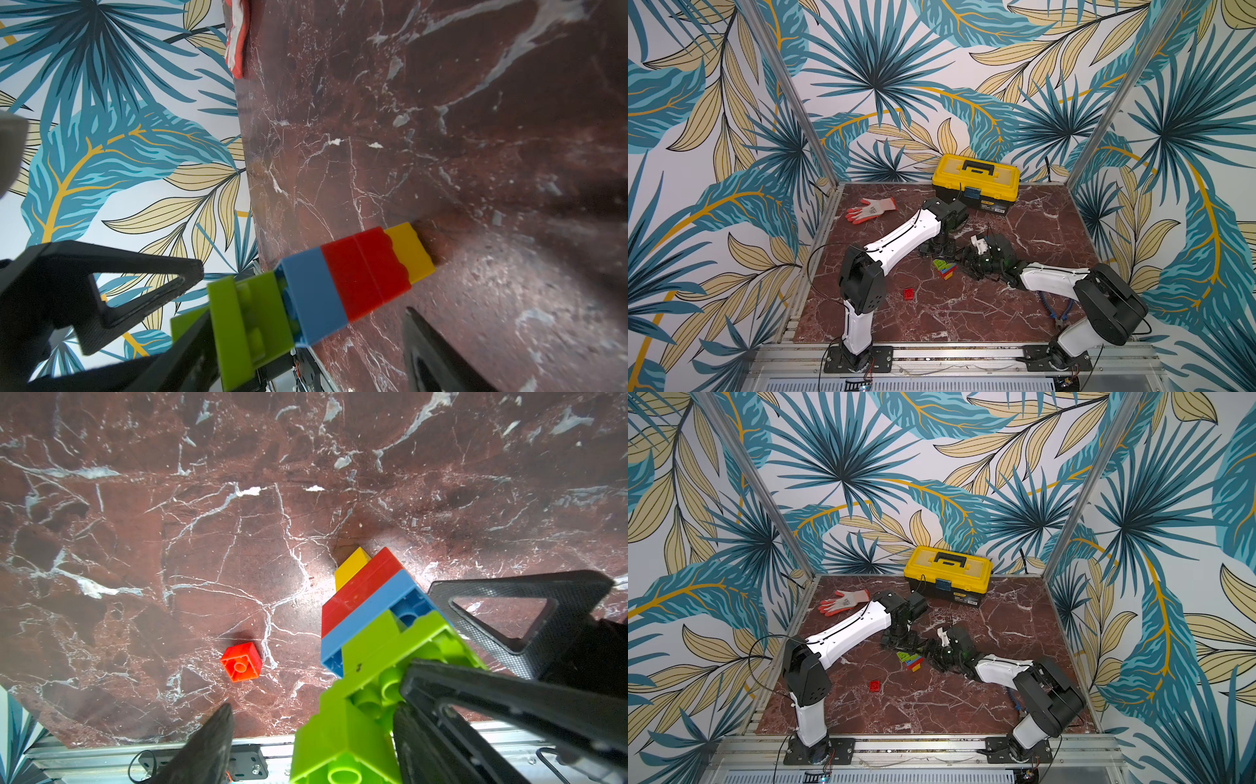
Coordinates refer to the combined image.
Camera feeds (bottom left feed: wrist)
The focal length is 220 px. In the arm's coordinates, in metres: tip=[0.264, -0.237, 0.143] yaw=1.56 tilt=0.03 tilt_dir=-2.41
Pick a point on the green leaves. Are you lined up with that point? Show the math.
Green leaves: pixel (343, 731)
Where the gripper would land: (314, 712)
Offset right in the picture ≈ 0.011 m
Offset up in the picture ≈ 0.005 m, ignoring height (the point only appears below the landing spot because of the viewpoint)
Picture right, in the arm's axes = (cos(yaw), sin(yaw)) = (cos(1.56), sin(1.56)) = (0.011, 1.000)
Picture up, in the arm's axes = (-sin(yaw), cos(yaw)) = (-1.000, 0.011)
Move = offset right × picture right + offset up × picture up = 0.011 × (0.011, 1.000) + 0.005 × (-1.000, 0.011) = (-0.005, 0.011) m
Goal = tip + move = (0.264, -0.237) + (-0.005, 0.011) = (0.259, -0.226) m
Length of the move = √((-0.005)² + 0.011²) = 0.012 m
Lined up (within 0.02 m)? 0.012 < 0.02, so yes
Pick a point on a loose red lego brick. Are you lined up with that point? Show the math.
Loose red lego brick: pixel (241, 663)
Where the gripper would land: (314, 712)
Offset right in the picture ≈ -0.079 m
Offset up in the picture ≈ -0.081 m, ignoring height (the point only appears above the landing spot because of the viewpoint)
Picture right, in the arm's axes = (cos(yaw), sin(yaw)) = (cos(1.56), sin(1.56)) = (0.011, 1.000)
Picture up, in the arm's axes = (-sin(yaw), cos(yaw)) = (-1.000, 0.011)
Move = offset right × picture right + offset up × picture up = -0.079 × (0.011, 1.000) + (-0.081) × (-1.000, 0.011) = (0.080, -0.080) m
Goal = tip + move = (0.264, -0.237) + (0.080, -0.080) = (0.344, -0.317) m
Length of the move = √(0.080² + (-0.080)²) = 0.113 m
Lined up (within 0.02 m)? 0.113 ≥ 0.02, so no
